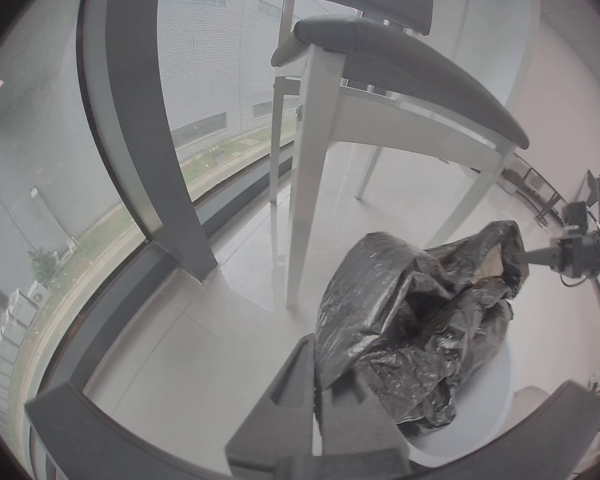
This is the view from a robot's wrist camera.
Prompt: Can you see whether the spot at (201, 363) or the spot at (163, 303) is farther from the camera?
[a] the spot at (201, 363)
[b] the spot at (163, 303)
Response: [b] the spot at (163, 303)

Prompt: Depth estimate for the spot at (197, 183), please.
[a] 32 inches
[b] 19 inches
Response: [b] 19 inches

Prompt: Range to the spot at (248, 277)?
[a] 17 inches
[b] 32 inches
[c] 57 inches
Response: [a] 17 inches

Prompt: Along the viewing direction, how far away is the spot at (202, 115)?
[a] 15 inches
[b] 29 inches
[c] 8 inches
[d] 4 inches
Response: [a] 15 inches

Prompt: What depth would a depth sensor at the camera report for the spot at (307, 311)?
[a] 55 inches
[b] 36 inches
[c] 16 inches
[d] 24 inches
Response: [c] 16 inches

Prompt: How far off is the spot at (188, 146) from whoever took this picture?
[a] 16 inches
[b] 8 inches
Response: [a] 16 inches

